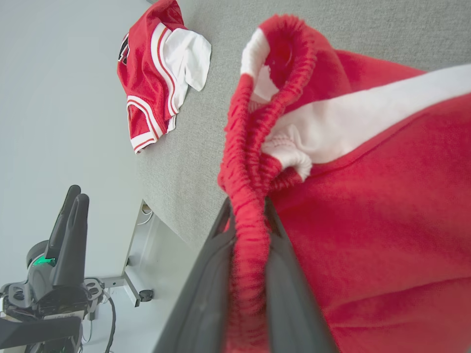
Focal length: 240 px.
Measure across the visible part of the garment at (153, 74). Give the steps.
Physical size: about 12.0 cm
Edge pixels: (119, 51), (185, 97)
Size in the image = sqrt((185 - 119)^2 + (97 - 51)^2) = 80 px
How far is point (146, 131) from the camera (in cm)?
38.1
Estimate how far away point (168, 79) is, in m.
0.34
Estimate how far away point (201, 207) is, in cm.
30.1
